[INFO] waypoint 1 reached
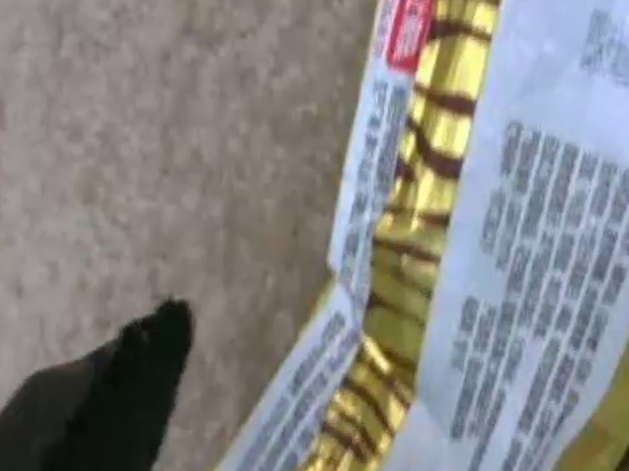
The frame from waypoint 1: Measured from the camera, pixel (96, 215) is 191 mm away.
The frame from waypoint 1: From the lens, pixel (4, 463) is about 80 mm away.
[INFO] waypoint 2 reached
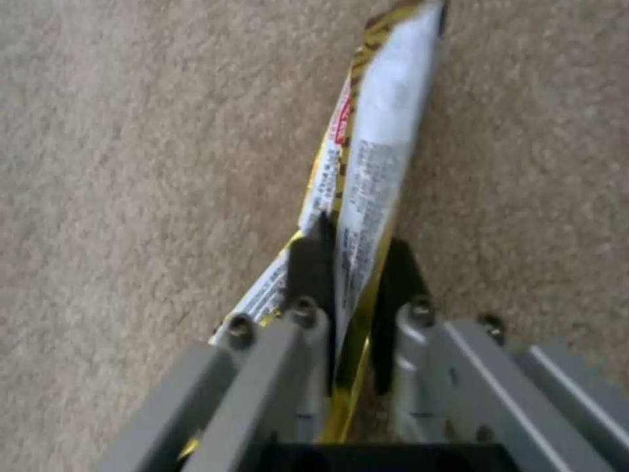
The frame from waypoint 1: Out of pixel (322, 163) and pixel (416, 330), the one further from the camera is pixel (322, 163).
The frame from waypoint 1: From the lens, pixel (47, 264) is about 192 mm away.
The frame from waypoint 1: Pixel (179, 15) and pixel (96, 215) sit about 48 mm from each other.
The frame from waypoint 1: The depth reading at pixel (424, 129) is 131 mm.
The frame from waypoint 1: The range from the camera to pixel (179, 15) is 197 mm.
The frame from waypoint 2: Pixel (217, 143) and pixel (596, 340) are 182 mm apart.
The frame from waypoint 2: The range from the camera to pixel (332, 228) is 120 mm.
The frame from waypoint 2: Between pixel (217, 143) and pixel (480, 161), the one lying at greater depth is pixel (217, 143).
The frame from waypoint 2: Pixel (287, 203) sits 159 mm from the camera.
